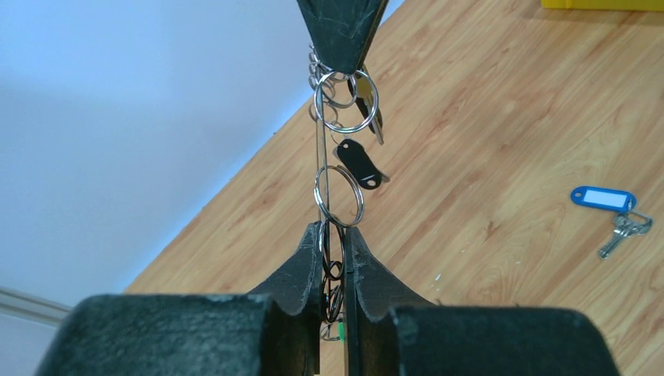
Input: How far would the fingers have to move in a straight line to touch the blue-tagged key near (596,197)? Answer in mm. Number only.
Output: 292
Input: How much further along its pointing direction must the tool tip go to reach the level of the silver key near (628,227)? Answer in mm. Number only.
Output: 78
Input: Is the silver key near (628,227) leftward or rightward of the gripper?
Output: right
